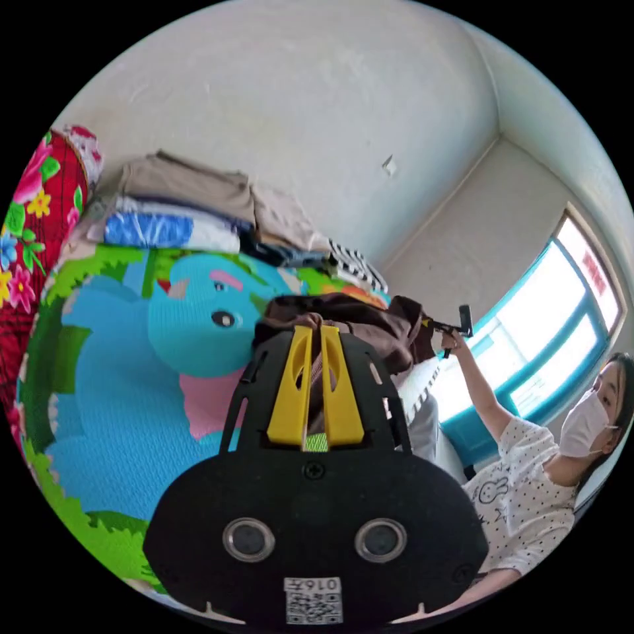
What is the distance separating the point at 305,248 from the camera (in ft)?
2.45

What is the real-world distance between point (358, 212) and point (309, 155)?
2.246 feet

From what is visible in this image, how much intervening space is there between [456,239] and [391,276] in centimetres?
101.3

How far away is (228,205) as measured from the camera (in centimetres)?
51.7

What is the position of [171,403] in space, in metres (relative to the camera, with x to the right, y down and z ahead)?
(-0.236, 0.129, 0.225)

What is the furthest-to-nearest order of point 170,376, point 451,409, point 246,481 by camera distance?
point 451,409 → point 170,376 → point 246,481

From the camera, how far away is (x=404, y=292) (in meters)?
2.32

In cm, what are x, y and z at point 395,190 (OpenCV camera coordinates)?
(67.8, -116.2, 131.4)

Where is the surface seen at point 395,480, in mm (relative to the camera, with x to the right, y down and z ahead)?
(23, 47, 41)

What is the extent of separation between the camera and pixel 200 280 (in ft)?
1.48

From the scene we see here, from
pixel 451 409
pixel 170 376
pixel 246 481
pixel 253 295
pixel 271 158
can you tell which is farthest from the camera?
pixel 451 409

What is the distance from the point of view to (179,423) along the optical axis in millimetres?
214

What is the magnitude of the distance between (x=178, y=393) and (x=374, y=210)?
5.799ft

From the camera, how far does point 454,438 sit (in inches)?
69.74

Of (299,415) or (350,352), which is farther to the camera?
(350,352)

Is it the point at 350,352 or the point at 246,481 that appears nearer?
the point at 246,481

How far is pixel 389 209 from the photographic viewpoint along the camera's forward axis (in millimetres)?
1483

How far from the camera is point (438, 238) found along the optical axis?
1.96m

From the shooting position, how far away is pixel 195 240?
478 millimetres

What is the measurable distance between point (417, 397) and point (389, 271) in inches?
84.70

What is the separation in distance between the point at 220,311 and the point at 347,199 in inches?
49.27

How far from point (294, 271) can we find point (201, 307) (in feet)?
1.65

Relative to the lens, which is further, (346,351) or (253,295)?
(253,295)
